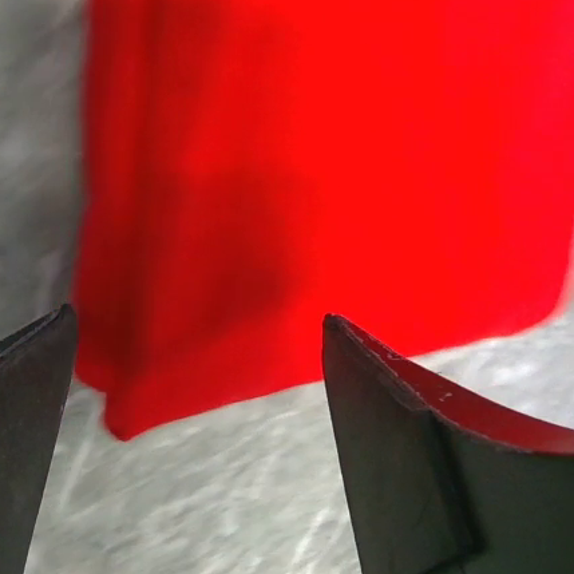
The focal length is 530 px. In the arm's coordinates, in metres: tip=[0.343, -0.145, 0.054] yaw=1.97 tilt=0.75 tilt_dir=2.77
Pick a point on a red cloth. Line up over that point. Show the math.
Red cloth: pixel (347, 125)
Spot straight below the gripper: (154, 288)
Error right in the image ≈ 0.079 m
Error up in the image ≈ 0.048 m
Image right, in the arm's axes = (cos(yaw), sin(yaw)) = (cos(1.97), sin(1.97)) = (-0.389, 0.921)
Image up, in the arm's axes = (-sin(yaw), cos(yaw)) = (-0.921, -0.389)
Move = error right · image right + error up · image up = 0.079 · (-0.389, 0.921) + 0.048 · (-0.921, -0.389) = (-0.075, 0.054) m
Target = tip + move = (0.343, -0.145) + (-0.075, 0.054) = (0.268, -0.091) m
Distance to move = √((-0.075)² + 0.054²) = 0.092 m
Lined up to begin with (within 0.02 m)? 0.092 ≥ 0.02, so no
